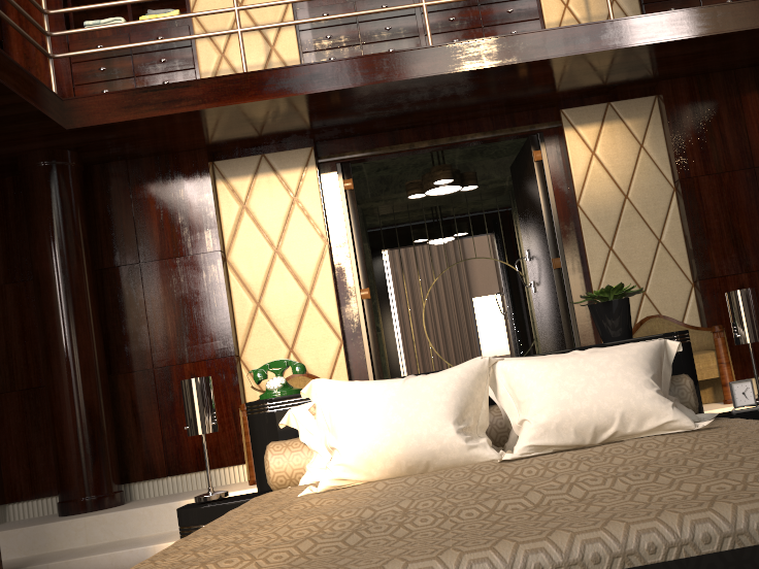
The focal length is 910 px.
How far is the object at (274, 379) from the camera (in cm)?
319.5
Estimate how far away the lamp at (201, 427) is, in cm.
292.0
